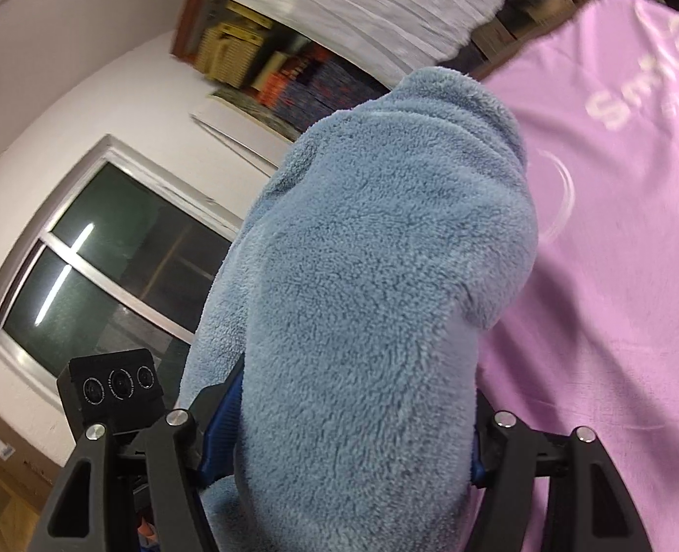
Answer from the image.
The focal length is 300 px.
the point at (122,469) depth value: 6.0 cm
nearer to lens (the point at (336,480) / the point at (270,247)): The point at (336,480)
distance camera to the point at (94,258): 105.6 cm
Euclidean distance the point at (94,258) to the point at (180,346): 60.2 cm
